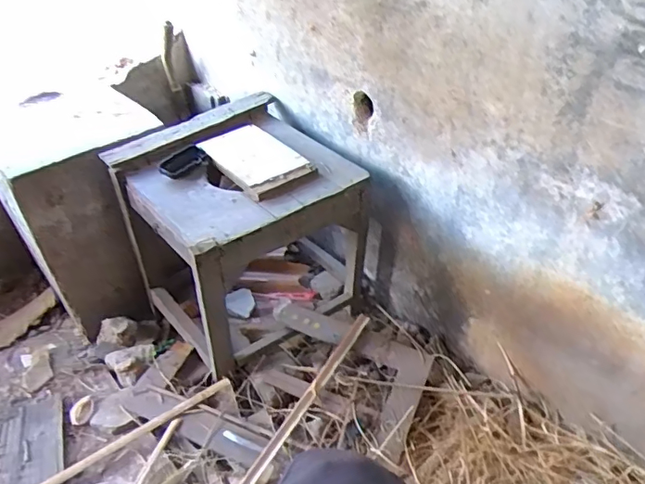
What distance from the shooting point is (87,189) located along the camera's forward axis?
45.00 inches

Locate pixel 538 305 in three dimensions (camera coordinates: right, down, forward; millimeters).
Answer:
(419, 123, 1024)

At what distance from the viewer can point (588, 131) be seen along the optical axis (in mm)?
782

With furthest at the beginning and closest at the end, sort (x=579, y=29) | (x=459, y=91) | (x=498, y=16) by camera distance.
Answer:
(x=459, y=91) > (x=498, y=16) > (x=579, y=29)

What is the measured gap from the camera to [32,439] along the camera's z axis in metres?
1.097

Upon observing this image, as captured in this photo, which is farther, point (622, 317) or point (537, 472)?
point (537, 472)

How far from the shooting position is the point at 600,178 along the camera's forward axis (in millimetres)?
795

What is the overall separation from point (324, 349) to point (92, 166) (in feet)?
2.187

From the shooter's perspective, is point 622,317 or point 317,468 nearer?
point 317,468

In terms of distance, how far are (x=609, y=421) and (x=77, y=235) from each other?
3.820ft

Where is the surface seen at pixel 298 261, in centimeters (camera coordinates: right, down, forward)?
(-6.7, 5.7, 150.7)

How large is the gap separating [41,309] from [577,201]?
126.2 centimetres

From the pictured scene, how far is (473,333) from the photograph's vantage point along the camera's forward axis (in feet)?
3.798

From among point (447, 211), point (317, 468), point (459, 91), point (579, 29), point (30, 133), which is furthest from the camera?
point (30, 133)

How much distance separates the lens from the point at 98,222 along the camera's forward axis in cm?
118.9

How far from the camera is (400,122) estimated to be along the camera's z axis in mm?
1050

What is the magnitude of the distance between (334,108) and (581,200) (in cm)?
57.6

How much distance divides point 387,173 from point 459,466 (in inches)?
23.98

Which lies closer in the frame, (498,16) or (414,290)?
(498,16)

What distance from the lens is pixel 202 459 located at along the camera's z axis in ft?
3.442

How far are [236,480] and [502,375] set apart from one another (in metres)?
0.593

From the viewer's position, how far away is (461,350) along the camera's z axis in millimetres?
1230

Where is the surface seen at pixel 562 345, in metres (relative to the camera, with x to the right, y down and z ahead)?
(0.464, 0.199, 1.020)
